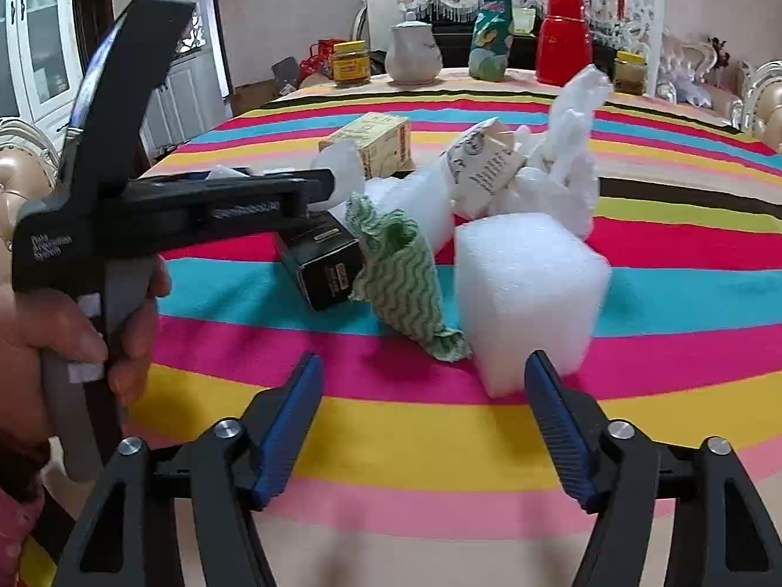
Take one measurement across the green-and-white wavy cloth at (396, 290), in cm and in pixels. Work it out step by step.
Physical span ≈ 8.2 cm
Edge pixels: (360, 195), (417, 342)
Apparent span = √((417 - 360)² + (342 - 195)²) = 158 px
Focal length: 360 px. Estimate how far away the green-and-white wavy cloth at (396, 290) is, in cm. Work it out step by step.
Distance = focal length · physical span / apparent span = 360 · 8.2 / 158 = 18.7 cm
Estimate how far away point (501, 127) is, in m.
0.235
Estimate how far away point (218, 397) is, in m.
0.167
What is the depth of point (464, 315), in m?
0.177
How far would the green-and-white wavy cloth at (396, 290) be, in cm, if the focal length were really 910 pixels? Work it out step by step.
Distance = focal length · physical span / apparent span = 910 · 8.2 / 158 = 47.2 cm
